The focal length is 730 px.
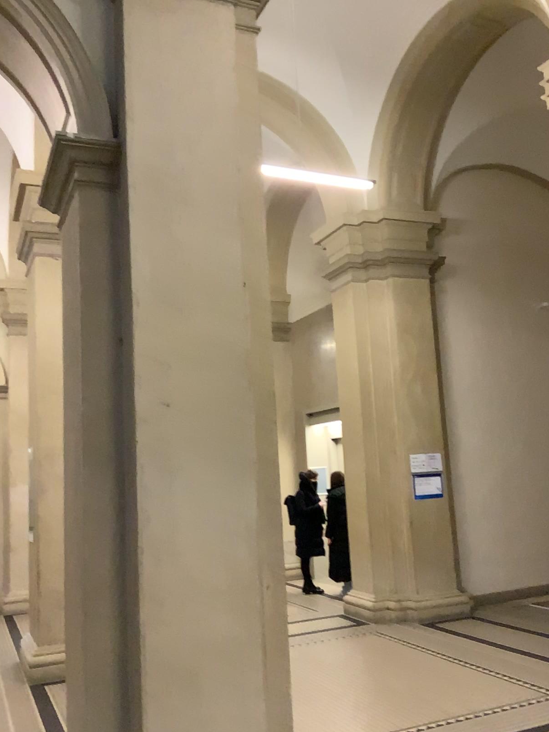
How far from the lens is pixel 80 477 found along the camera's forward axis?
318 centimetres

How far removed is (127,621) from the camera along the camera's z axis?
2.92m

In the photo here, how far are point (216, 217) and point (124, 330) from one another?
665mm

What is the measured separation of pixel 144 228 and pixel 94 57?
2.92 ft

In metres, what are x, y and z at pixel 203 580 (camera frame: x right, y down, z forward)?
(-0.29, 0.88, 3.01)

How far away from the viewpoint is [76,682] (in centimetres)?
303

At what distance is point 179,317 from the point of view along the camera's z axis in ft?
10.3

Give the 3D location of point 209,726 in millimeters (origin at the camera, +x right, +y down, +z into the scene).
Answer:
(-259, 1448, 2930)

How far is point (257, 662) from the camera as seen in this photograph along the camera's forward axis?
3078 millimetres

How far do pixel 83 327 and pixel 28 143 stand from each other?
1.24 meters

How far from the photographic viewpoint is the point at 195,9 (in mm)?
3398

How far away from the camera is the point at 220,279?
3.25 metres

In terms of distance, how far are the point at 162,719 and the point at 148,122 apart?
2496 millimetres

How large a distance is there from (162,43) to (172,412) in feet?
5.48

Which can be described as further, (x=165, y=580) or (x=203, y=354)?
(x=203, y=354)

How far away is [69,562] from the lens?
3.11 m

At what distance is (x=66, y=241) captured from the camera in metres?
3.50

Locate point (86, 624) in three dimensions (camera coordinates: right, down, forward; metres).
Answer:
(-0.77, 1.07, 3.03)

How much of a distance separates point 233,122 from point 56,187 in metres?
0.90
